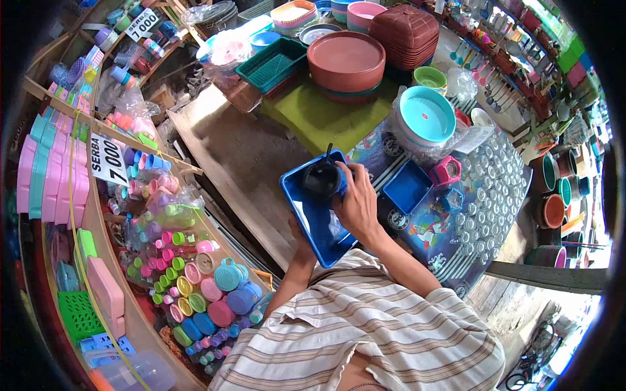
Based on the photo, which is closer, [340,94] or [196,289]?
[196,289]

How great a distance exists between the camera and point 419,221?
891mm

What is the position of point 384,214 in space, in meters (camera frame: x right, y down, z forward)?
(0.352, 0.119, 0.932)

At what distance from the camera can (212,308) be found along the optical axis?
0.63 m

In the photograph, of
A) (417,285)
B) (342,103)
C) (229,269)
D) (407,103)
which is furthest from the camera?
(342,103)

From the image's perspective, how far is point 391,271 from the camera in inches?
14.54

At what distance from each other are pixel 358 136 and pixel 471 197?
29.23 inches

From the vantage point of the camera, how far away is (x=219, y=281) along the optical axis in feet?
2.16

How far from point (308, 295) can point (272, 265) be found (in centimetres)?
92.4

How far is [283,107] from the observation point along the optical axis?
1098mm

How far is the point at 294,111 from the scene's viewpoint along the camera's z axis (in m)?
1.08

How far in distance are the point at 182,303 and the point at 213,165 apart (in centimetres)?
114.1

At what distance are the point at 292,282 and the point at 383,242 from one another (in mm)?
227

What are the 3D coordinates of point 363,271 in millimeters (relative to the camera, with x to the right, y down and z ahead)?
(125, 196, 444)

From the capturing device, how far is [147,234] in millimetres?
677

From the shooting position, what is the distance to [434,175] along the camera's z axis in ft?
2.84

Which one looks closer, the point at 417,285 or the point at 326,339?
the point at 326,339

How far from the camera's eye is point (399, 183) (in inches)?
34.61

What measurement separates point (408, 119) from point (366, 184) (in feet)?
2.07

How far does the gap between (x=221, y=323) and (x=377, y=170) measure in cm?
98.3

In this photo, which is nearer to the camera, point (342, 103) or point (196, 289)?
point (196, 289)

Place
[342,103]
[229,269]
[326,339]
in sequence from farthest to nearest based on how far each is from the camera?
[342,103]
[229,269]
[326,339]

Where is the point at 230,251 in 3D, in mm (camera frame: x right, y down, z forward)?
(-388, 294, 876)
